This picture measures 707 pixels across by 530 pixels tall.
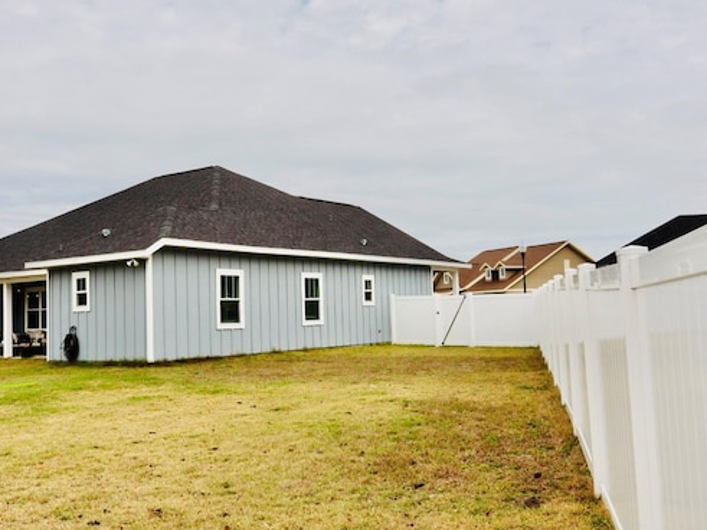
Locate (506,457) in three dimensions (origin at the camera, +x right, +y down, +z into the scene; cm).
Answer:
(130, 163, 582)

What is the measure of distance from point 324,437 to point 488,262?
4103 centimetres

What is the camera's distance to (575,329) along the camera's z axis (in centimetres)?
539

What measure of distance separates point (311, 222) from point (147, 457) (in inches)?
626

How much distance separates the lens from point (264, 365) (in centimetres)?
1528

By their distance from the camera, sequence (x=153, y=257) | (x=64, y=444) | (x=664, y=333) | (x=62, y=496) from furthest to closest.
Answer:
(x=153, y=257) → (x=64, y=444) → (x=62, y=496) → (x=664, y=333)

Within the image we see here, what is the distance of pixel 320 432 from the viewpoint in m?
7.01

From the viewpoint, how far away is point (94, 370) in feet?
49.2

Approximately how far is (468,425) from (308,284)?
501 inches

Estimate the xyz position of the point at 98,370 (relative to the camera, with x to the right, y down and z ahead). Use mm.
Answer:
(-5464, 2272, 14928)

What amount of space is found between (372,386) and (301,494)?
19.1 feet

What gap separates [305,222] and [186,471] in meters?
16.2

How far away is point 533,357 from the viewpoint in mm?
15426

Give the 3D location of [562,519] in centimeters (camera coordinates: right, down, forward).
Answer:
(128, 156, 421)

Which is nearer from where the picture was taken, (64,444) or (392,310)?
(64,444)

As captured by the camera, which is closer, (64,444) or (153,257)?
(64,444)

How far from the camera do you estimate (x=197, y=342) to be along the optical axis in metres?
16.5

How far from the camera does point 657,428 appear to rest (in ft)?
7.60

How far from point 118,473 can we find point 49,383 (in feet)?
24.9

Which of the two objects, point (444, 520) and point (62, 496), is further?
point (62, 496)

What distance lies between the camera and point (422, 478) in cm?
524

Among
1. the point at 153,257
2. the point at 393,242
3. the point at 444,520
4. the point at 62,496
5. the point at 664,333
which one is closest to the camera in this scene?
the point at 664,333

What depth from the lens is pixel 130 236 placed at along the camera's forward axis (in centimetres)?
1667
